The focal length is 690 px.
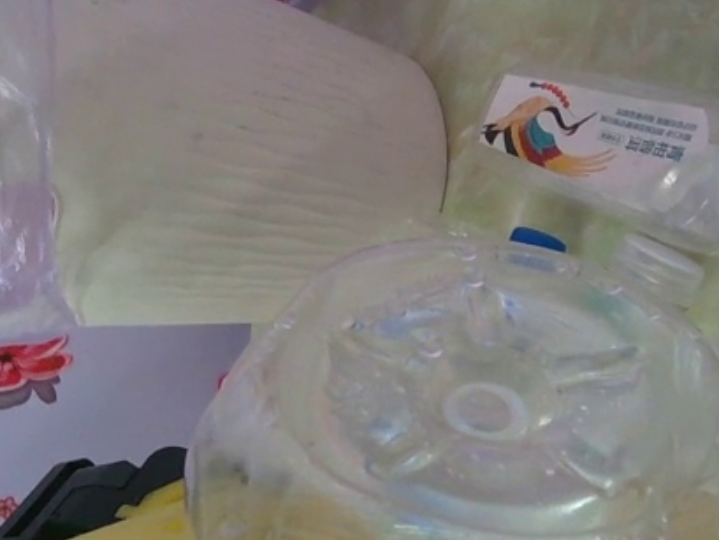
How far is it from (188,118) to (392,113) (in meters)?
0.15

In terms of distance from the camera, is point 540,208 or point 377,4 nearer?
point 540,208

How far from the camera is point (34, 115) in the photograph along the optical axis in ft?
0.99

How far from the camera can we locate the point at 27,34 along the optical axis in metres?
0.30

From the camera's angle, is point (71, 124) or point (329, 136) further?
point (329, 136)

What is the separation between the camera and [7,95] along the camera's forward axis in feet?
0.97

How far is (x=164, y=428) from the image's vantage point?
0.76m

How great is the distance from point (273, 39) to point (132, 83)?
10.9 cm

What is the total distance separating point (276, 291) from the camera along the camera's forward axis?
41.8 centimetres

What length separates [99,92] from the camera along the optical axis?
32.4 centimetres

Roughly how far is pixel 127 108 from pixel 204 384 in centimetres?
49.8

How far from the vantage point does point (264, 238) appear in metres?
0.40

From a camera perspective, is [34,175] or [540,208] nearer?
[34,175]

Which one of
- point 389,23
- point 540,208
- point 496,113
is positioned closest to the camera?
point 496,113

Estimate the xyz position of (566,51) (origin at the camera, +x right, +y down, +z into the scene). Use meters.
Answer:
(0.122, -0.128, 0.390)

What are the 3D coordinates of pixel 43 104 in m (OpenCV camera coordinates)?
(-0.137, -0.072, 0.303)

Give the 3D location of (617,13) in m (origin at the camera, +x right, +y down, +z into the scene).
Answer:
(0.142, -0.141, 0.360)

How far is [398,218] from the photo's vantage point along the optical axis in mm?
446

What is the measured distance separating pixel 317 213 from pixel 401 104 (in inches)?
4.38

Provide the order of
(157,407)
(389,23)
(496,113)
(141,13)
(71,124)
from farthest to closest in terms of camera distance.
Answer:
1. (157,407)
2. (389,23)
3. (141,13)
4. (496,113)
5. (71,124)

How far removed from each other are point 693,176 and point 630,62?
0.12m

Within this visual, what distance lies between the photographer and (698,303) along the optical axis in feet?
1.01

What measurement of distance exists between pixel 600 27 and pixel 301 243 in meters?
0.21
